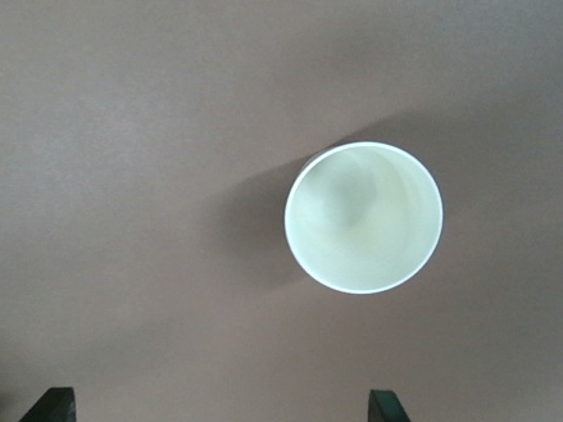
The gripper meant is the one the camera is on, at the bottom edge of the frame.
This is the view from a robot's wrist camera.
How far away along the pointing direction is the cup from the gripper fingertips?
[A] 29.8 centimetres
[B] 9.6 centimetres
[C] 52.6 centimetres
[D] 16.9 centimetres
[D] 16.9 centimetres
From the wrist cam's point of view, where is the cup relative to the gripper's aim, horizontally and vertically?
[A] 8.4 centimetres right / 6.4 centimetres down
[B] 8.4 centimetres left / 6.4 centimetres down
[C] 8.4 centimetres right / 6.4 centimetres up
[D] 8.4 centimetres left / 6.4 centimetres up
[C] 8.4 centimetres right / 6.4 centimetres up
